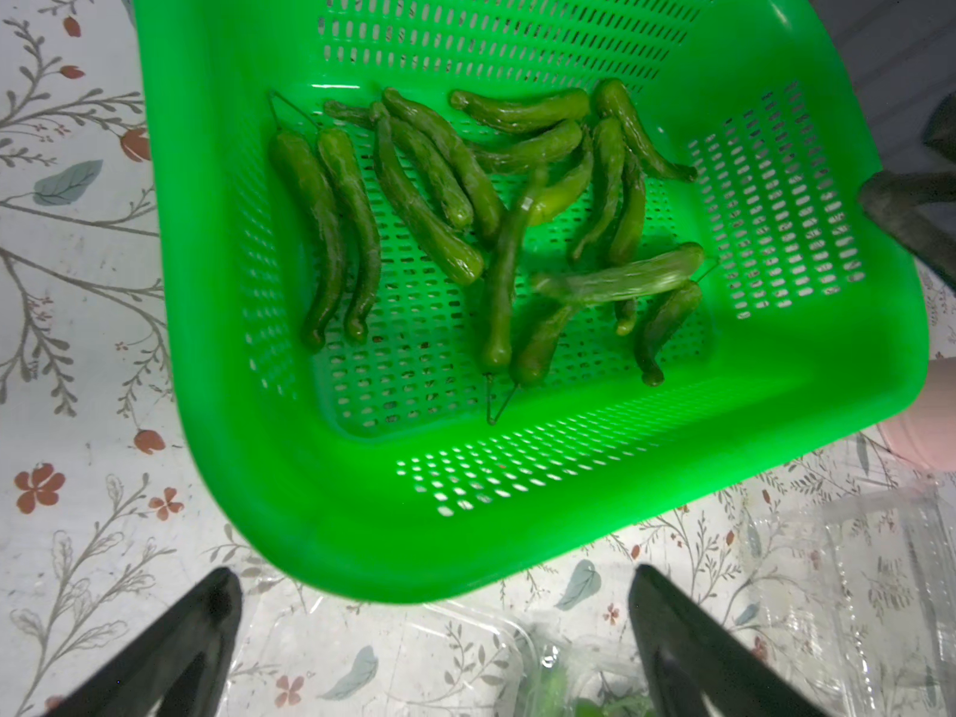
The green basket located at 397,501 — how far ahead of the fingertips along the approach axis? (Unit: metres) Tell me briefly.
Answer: The green basket located at 397,501: 0.042 m.
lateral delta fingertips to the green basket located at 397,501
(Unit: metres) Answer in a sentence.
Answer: My estimate is 0.011 m left.
